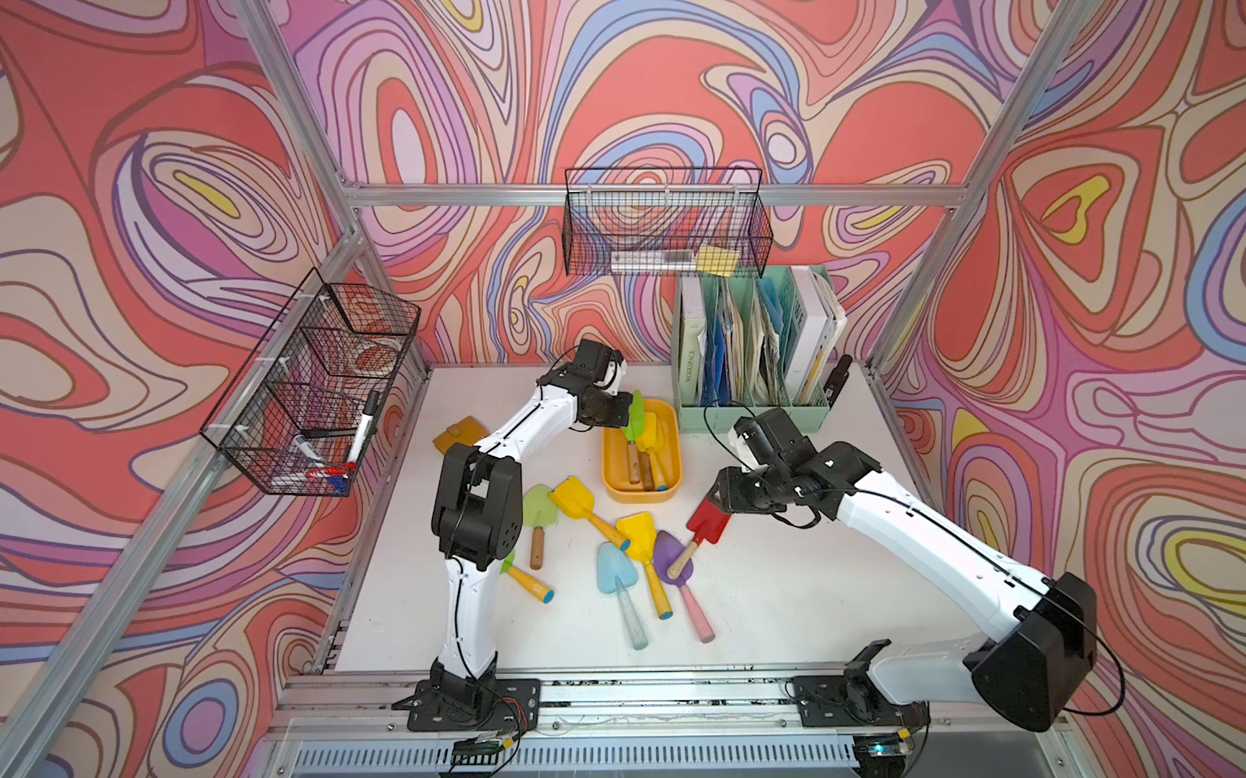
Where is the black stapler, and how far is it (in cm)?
(839, 375), 117.1 cm
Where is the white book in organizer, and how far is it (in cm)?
(818, 339), 98.7 cm
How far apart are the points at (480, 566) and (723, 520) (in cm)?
52.4
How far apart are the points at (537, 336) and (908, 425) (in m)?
0.933
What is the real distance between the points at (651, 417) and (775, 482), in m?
0.479
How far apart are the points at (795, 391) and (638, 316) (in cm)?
41.4
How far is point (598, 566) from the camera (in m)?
0.892
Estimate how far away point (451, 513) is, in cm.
56.3
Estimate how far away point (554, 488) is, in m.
0.994
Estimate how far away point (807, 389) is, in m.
1.077
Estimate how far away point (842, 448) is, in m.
0.565
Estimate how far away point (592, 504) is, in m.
0.981
